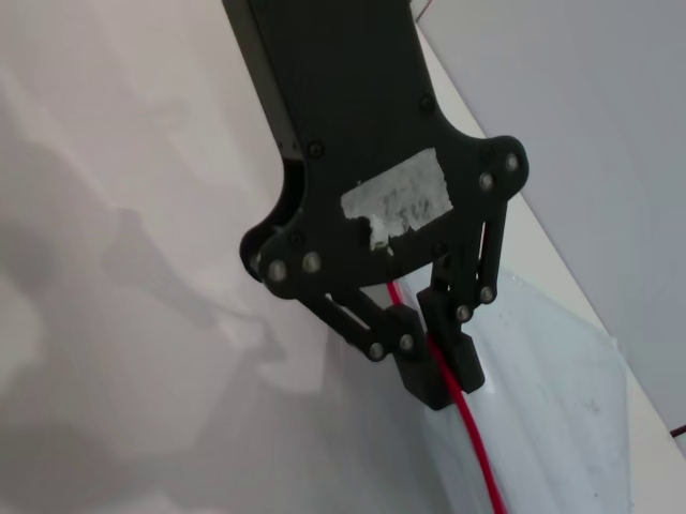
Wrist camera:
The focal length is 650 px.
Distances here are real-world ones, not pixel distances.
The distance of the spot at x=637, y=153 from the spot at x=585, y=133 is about 4.1 cm.
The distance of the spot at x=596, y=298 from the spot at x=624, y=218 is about 6.1 cm.
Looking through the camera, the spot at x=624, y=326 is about 45.0 cm away.
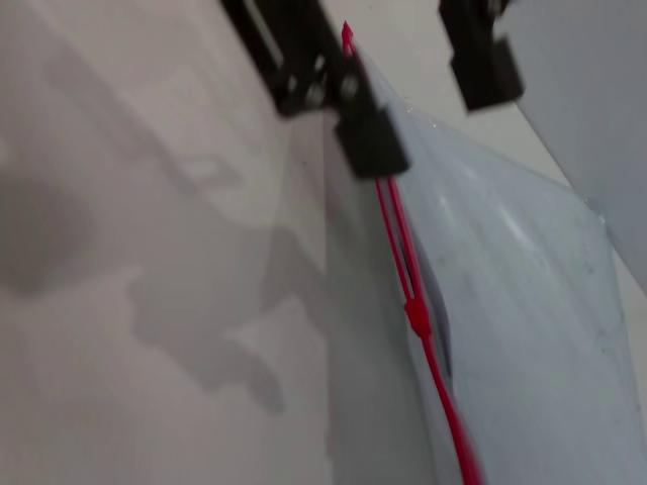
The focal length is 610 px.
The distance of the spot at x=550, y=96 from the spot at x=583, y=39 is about 4.5 cm.
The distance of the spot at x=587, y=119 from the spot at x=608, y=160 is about 3.1 cm.
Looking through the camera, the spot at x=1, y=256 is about 22.2 cm away.
